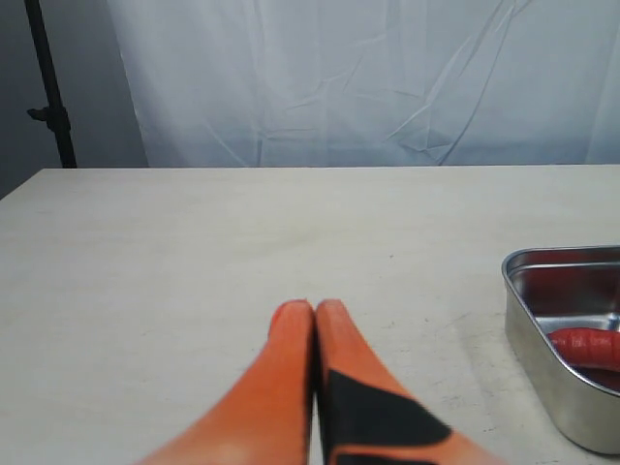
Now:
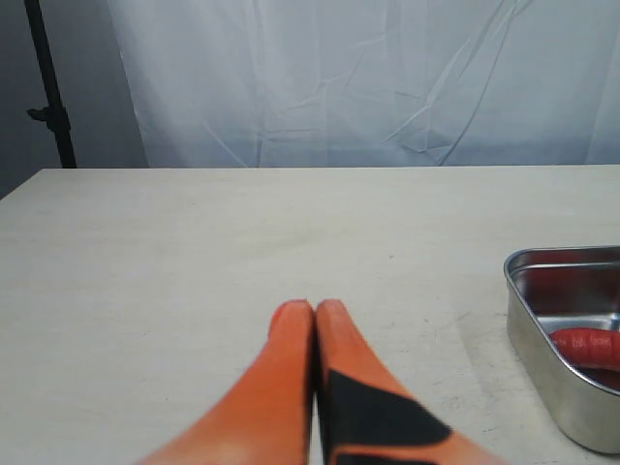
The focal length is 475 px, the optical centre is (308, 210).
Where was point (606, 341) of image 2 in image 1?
[606, 341]
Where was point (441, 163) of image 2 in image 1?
[441, 162]
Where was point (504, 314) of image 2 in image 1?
[503, 314]
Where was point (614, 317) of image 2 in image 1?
[612, 317]
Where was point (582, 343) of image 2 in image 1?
[582, 343]
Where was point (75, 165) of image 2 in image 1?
[75, 164]
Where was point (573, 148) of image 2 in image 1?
[573, 147]
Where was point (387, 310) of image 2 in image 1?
[386, 310]
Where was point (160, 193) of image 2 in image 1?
[160, 192]
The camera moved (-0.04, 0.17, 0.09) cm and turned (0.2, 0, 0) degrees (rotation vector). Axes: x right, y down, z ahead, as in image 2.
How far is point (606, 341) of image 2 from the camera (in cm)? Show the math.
Match in image 1: (606, 341)
Lens distortion: small
Without the rotation = (606, 341) rotated by (-0.2, 0, 0) degrees = (606, 343)
Parallax in y = 343 - 341 = 2 px, too small to triangulate
Depth ≈ 34.5 cm
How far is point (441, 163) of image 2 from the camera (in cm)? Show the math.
Match in image 1: (441, 162)
Lens distortion: small
Without the rotation = (441, 162) rotated by (-0.2, 0, 0) degrees = (441, 164)
Parallax in y = 164 - 163 = 1 px, too small to triangulate
Depth ≈ 75.9 cm
